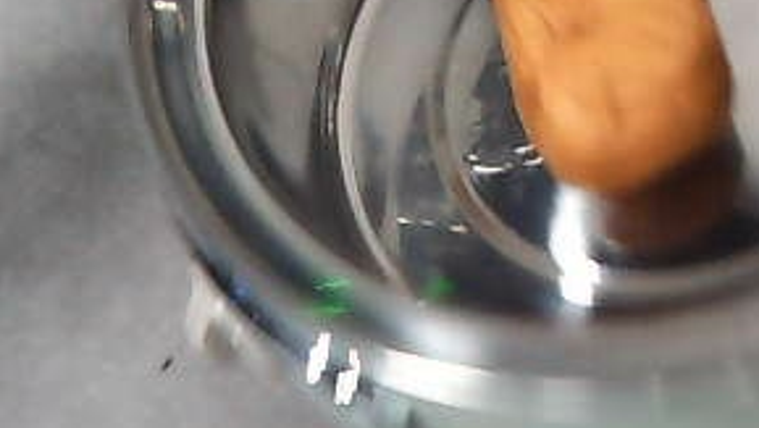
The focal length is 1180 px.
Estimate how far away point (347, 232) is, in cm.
32.8
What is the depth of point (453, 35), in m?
0.341
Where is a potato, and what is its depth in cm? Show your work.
Pixel: (610, 27)
Edges: (507, 59), (704, 3)
Size in the image = √((704 − 507)² + (59 − 3)²) = 205 px
Physical size ≈ 4.8 cm
Distance from the camera = focal length × physical size / size in the image = 1180 × 4.8 / 205 = 27.6 cm
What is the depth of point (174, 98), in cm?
28.4
